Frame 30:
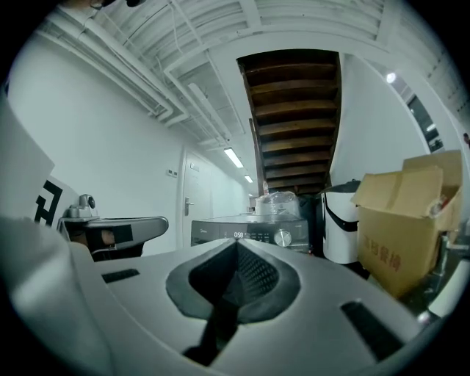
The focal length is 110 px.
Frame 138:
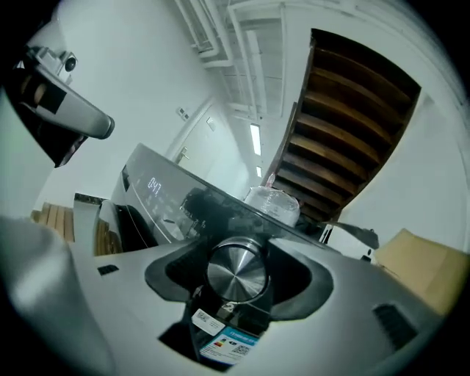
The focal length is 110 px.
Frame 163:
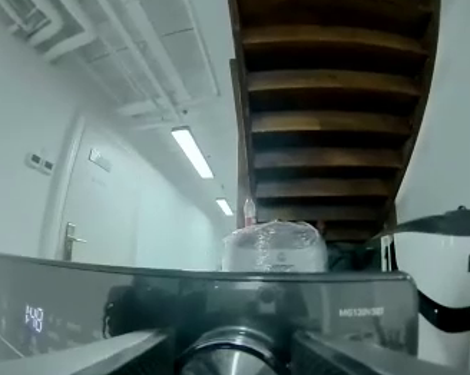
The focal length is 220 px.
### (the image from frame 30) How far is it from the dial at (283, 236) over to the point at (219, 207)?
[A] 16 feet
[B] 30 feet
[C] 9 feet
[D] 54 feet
[C] 9 feet

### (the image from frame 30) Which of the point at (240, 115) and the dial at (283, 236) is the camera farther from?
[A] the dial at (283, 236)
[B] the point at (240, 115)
[B] the point at (240, 115)

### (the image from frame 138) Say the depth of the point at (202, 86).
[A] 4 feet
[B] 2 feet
[A] 4 feet

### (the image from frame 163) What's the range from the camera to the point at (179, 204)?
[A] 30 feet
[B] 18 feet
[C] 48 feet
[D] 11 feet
[D] 11 feet

